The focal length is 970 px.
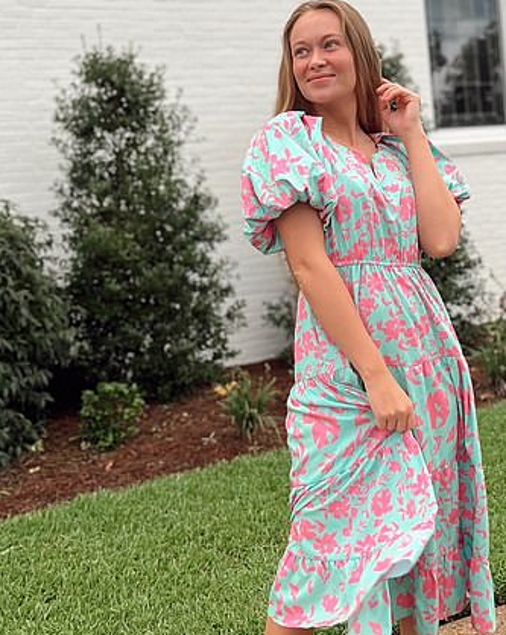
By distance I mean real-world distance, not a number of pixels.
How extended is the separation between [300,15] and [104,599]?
213cm

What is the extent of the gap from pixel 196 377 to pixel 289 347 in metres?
1.38

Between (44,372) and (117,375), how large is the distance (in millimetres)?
877

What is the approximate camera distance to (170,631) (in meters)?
3.08

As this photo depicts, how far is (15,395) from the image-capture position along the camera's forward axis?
539 cm

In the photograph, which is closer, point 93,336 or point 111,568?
point 111,568

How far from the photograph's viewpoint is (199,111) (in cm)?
723

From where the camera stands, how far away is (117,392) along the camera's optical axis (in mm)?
5696

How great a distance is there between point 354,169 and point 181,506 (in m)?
2.49

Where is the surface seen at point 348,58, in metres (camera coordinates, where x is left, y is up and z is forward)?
(-0.22, 0.60, 2.21)

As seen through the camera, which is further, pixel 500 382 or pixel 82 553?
pixel 500 382

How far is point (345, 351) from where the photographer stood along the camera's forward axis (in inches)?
82.4

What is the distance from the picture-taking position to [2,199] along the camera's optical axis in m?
6.51

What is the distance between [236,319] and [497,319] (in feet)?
6.72

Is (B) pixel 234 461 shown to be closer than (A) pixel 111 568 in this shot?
No

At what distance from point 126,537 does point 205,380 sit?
2.55 metres

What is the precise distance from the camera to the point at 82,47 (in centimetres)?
678

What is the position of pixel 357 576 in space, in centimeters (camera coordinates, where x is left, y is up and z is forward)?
(-23, -55, 210)

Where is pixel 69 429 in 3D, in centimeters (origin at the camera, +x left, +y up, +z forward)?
(112, -68, 597)

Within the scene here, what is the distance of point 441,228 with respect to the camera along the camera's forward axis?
2.25 m

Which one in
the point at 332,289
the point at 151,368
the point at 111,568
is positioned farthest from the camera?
the point at 151,368

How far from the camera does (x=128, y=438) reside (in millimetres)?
5643

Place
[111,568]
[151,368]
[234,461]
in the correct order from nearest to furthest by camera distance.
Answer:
[111,568], [234,461], [151,368]
